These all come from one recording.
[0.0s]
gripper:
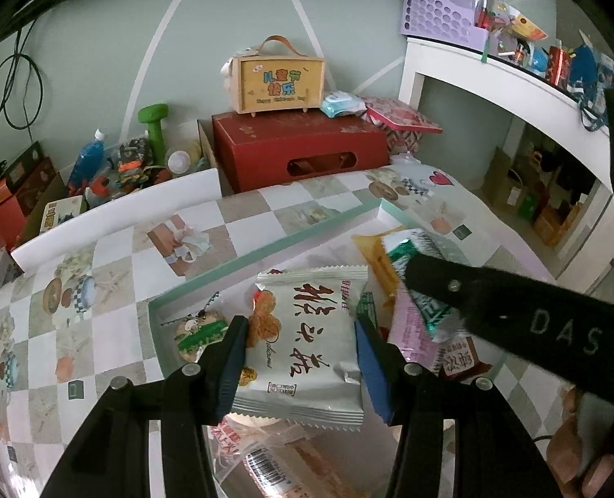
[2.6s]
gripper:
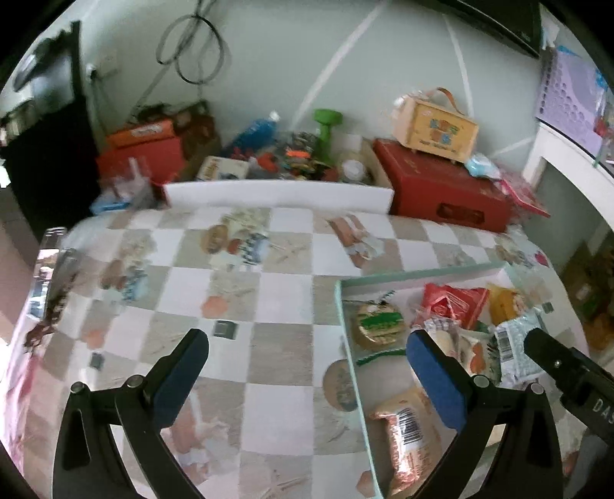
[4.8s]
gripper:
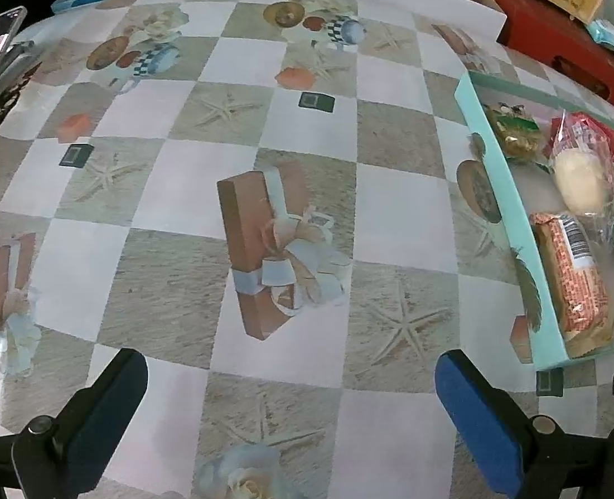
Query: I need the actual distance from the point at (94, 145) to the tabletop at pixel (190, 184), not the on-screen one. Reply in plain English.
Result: The direct distance between the point at (94, 145) and the tabletop at pixel (190, 184) works out to 3.4 in.
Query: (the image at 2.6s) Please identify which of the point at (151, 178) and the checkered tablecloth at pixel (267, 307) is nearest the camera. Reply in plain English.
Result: In the depth comparison of the point at (151, 178) and the checkered tablecloth at pixel (267, 307), the closer one is the checkered tablecloth at pixel (267, 307).
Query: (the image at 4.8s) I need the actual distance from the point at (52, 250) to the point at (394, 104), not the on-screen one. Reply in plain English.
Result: Taking depth into account, the point at (52, 250) and the point at (394, 104) are 10.2 in apart.
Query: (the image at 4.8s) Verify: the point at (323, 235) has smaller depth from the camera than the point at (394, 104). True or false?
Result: True
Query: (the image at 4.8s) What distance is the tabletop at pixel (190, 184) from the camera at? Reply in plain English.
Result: The tabletop at pixel (190, 184) lies at roughly 7.5 in from the camera.
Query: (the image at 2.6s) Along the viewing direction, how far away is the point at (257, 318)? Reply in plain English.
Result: From where the picture was taken, the point at (257, 318) is about 9.5 in away.
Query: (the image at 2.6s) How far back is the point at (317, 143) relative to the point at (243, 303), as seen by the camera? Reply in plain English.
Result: The point at (317, 143) is more remote from the camera than the point at (243, 303) by 11.4 in.
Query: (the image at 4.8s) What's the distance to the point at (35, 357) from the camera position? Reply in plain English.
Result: The z-distance from the camera to the point at (35, 357) is 5.4 in.
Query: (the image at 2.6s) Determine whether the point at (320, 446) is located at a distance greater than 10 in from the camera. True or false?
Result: False
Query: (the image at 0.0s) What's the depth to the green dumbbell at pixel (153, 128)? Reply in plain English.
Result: Looking through the camera, the green dumbbell at pixel (153, 128) is about 17.2 in away.
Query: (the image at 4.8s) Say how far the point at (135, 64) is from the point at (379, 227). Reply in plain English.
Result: The point at (379, 227) lies at a distance from the point at (135, 64) of about 9.6 in.
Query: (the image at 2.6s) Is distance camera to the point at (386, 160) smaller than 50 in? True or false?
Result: True
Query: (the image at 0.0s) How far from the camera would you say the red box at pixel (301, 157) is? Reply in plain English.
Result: The depth of the red box at pixel (301, 157) is 17.1 in.
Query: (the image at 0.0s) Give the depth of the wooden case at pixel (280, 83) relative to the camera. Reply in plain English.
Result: The camera sees the wooden case at pixel (280, 83) at a depth of 18.2 in.
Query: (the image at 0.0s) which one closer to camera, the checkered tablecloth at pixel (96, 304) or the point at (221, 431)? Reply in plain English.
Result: The checkered tablecloth at pixel (96, 304) and the point at (221, 431) differ in depth, and the closer of them is the point at (221, 431).
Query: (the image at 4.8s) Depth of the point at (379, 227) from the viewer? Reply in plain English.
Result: The range from the camera to the point at (379, 227) is 7.5 in.
